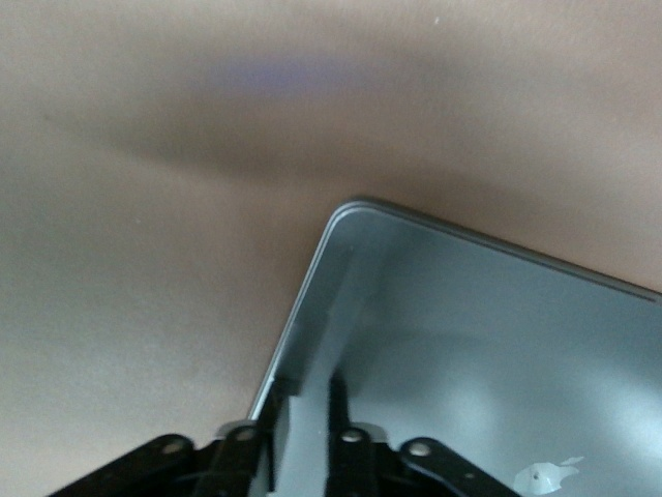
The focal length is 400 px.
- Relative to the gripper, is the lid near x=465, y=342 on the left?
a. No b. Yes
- a.
